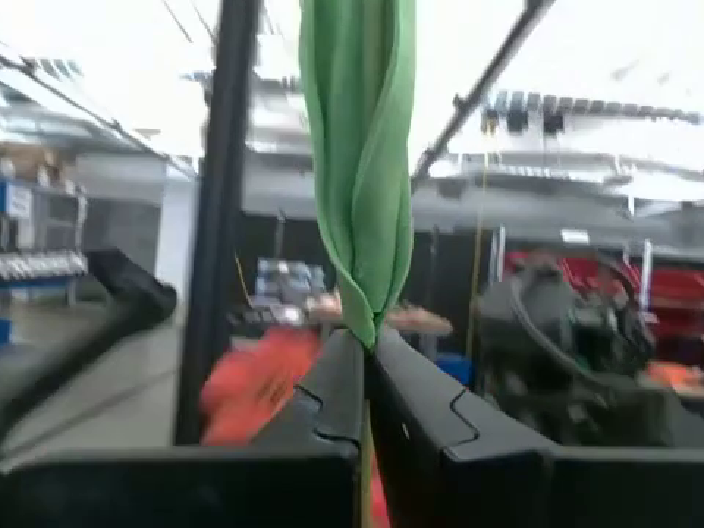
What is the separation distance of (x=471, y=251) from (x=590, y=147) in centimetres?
123.6

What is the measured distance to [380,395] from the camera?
85 mm

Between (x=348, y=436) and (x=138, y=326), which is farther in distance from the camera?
(x=138, y=326)

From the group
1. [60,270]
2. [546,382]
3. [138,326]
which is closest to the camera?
[546,382]

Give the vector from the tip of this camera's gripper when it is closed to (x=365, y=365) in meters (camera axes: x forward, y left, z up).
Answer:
(-0.020, 0.000, 0.000)

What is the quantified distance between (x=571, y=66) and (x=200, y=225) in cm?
353.9

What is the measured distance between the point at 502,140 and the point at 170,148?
9.400 feet

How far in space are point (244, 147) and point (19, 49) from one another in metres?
3.971

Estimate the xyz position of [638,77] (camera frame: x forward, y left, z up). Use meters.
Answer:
(3.385, -1.962, 1.286)

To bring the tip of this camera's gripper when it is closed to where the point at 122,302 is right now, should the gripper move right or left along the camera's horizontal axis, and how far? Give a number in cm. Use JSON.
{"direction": "left", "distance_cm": 29.0}

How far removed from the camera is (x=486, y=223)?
13.263 ft

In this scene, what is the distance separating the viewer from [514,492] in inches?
1.69

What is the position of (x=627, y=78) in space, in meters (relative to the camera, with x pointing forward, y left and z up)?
(3.387, -1.886, 1.279)

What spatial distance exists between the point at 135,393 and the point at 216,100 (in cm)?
379.4

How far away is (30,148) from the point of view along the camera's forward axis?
3.665 metres

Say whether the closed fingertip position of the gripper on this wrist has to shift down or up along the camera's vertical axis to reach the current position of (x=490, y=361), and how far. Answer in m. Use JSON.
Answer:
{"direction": "down", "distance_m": 0.050}

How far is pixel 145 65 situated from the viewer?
340.6 cm

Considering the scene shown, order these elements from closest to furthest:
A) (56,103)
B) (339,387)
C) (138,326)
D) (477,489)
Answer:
(477,489) → (339,387) → (138,326) → (56,103)

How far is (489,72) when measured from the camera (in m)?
2.594

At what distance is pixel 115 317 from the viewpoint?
56.7cm

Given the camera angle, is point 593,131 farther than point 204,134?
Yes

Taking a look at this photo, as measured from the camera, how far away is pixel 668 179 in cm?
411.6

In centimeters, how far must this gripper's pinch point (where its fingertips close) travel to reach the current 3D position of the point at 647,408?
24.8

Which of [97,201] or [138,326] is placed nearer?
[138,326]

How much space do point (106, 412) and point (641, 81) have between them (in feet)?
14.423

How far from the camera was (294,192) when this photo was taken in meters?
4.253

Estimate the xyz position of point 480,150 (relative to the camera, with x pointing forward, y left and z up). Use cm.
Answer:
(386.7, -101.6, 90.9)
